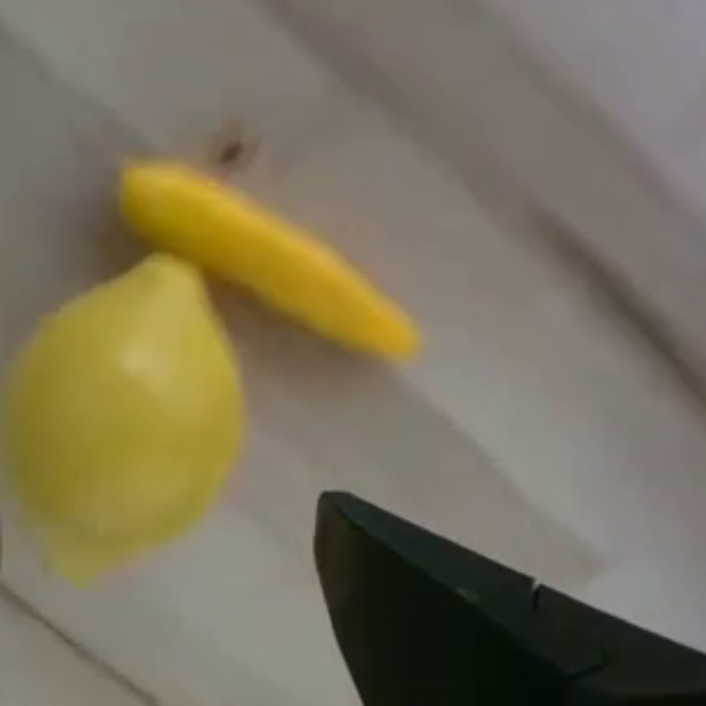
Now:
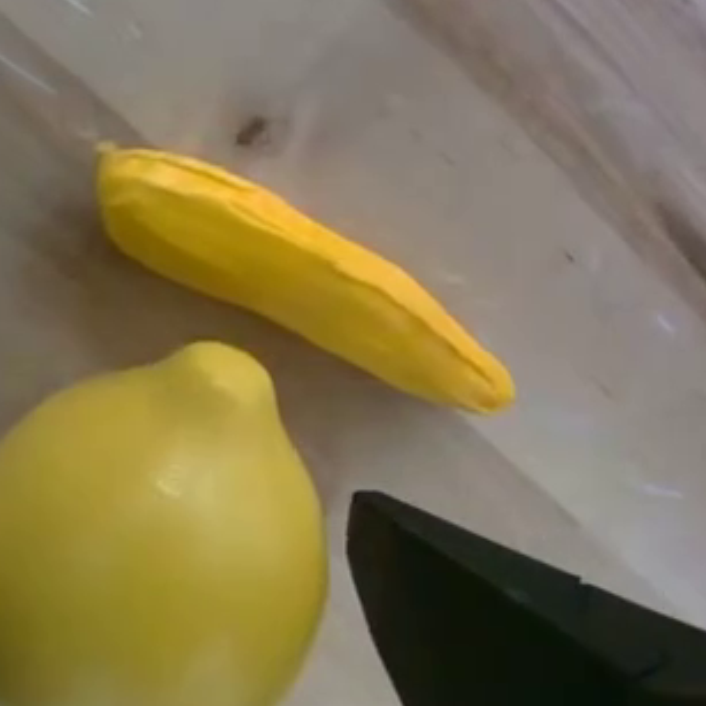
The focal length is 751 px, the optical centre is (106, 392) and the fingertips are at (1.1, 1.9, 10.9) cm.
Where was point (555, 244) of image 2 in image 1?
[462, 241]
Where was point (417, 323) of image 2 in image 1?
[337, 285]
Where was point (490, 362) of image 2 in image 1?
[399, 317]
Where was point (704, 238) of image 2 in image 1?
[585, 240]
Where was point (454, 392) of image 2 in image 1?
[370, 339]
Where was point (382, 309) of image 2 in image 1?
[312, 274]
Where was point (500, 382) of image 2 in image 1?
[405, 332]
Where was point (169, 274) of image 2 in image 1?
[165, 245]
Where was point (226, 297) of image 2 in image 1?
[206, 262]
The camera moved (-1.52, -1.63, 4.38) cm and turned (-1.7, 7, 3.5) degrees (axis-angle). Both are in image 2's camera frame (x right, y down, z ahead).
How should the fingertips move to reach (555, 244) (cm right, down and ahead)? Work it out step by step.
Match in image 1: (462, 241)
Lens distortion: small
Without the rotation = (462, 241) rotated by (1.7, -7, -3.5) degrees = (347, 207)
Disparity in x = 347 - 555 = -208 px
Pixels from centre = 347 - 106 = 241 px
Depth = (focal length * move right - pixels from centre * move ahead) / disparity = (751 * (-1.52) - 241 * 4.38) / (-208) = (-1141.52 - 1055.58) / (-208) = -2197.1 / (-208) = 10.6 cm
Right of the camera = (x - centre x) * depth / focal length = (555 - 106) * 10.6 / 751 = 6.3 cm
Down from the camera = (y - centre y) * depth / focal length = (244 - 392) * 10.6 / 751 = -2.1 cm
Offset = (right, down, depth) - fingertips = (6.3, -2.1, 10.6) - (1.1, 1.9, 10.9) = (5.2, -4.0, -0.3) cm
Would closing now pinch that exact spot? no
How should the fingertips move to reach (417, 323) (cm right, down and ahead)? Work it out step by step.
Match in image 1: (337, 285)
Lens distortion: small
Without the rotation = (337, 285) rotated by (1.7, -7, -3.5) degrees = (233, 255)
Disparity in x = 233 - 417 = -184 px
Pixels from centre = 233 - 106 = 127 px
Depth = (focal length * move right - pixels from centre * move ahead) / disparity = (751 * (-1.52) - 127 * 4.38) / (-184) = (-1141.52 - 556.26) / (-184) = -1697.78 / (-184) = 9.2 cm
Right of the camera = (x - centre x) * depth / focal length = (417 - 106) * 9.2 / 751 = 3.8 cm
Down from the camera = (y - centre y) * depth / focal length = (323 - 392) * 9.2 / 751 = -0.8 cm
Offset = (right, down, depth) - fingertips = (3.8, -0.8, 9.2) - (1.1, 1.9, 10.9) = (2.7, -2.7, -1.7) cm
Would closing now pinch that exact spot? no
